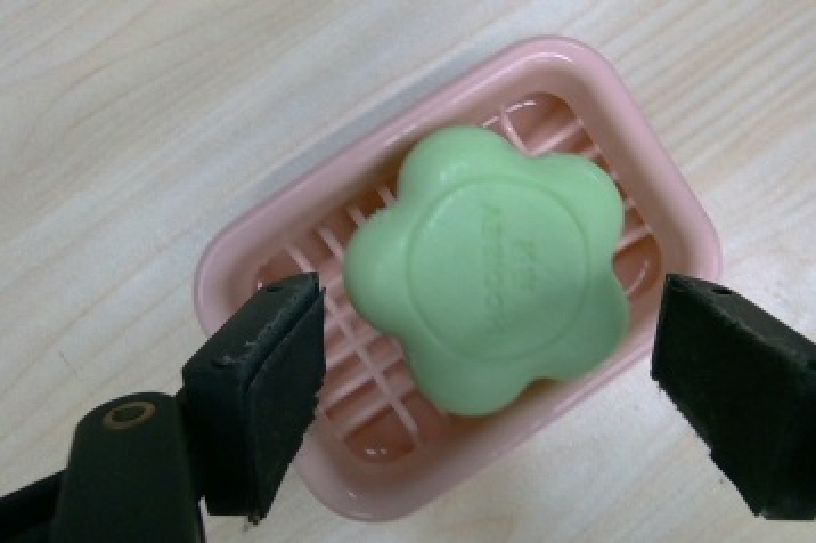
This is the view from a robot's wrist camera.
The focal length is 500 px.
I'm about to grab the pale green flower-shaped soap bar. How wide is it?
[a] 31 mm [b] 59 mm
-> b
Which is farther away in this picture, the pink soap dish or the pale green flower-shaped soap bar?
[a] the pale green flower-shaped soap bar [b] the pink soap dish
-> b
How far is the pale green flower-shaped soap bar at 482,279 away from the pink soap dish at 388,450?
[a] 32 mm [b] 122 mm [c] 238 mm [d] 62 mm
-> d
